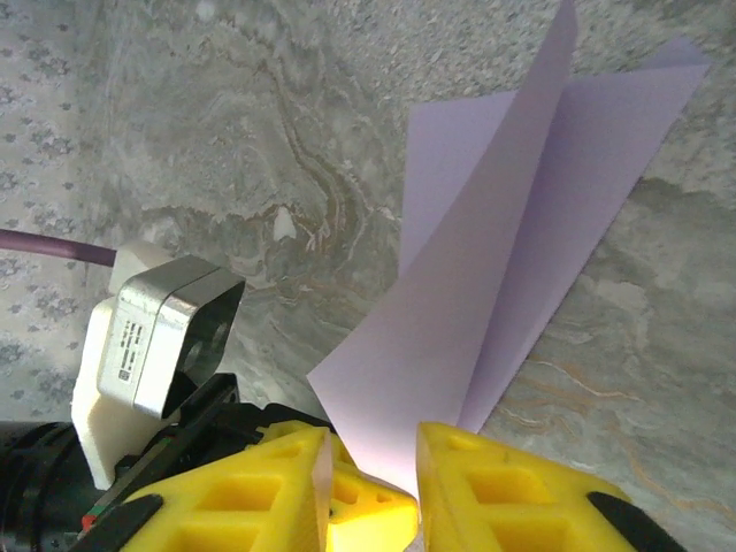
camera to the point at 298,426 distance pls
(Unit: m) Looks like 0.177m.
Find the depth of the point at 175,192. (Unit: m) About 0.353m.
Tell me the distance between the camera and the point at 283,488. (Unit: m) That's 0.067m.
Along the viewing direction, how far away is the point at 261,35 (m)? I'd estimate 0.247m.
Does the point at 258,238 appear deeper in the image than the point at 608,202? yes
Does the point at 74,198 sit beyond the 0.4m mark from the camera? yes
